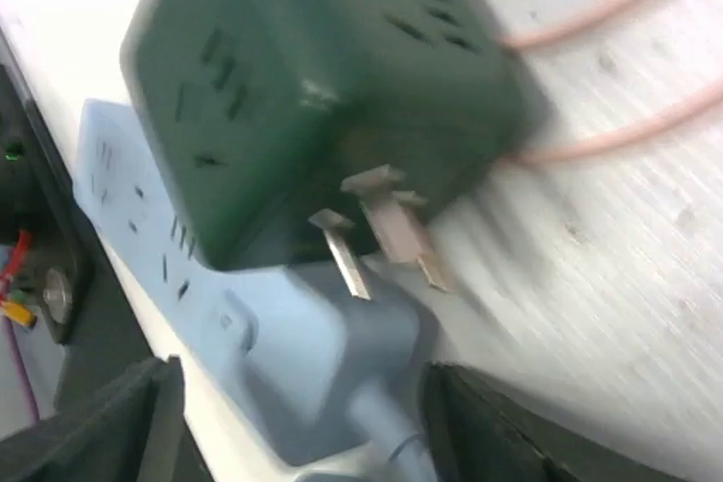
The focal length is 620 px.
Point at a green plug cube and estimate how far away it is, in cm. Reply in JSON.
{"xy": [319, 68], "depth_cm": 9.3}
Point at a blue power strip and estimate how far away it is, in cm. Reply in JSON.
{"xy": [290, 341], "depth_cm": 13.7}
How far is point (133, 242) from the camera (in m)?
0.211
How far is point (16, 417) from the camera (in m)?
0.475
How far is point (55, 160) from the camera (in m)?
0.349
